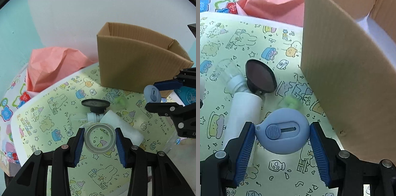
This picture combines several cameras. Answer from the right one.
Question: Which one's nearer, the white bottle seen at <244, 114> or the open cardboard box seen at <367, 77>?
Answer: The open cardboard box is in front.

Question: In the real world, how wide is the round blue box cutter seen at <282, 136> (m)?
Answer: It measures about 0.041 m.

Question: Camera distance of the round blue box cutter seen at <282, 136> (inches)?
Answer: Somewhere near 4.3 in.

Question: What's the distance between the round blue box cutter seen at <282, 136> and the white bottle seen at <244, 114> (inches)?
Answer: Close to 4.3 in.

